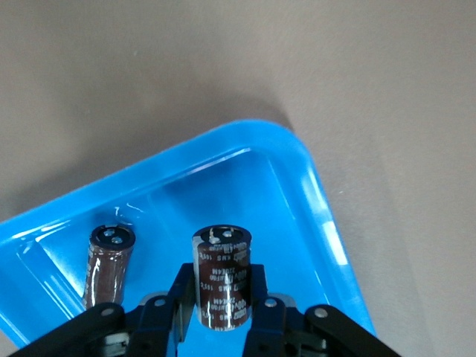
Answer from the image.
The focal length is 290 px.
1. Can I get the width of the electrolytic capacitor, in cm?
2.7 cm.
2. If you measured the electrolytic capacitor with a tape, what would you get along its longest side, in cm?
5.2 cm.
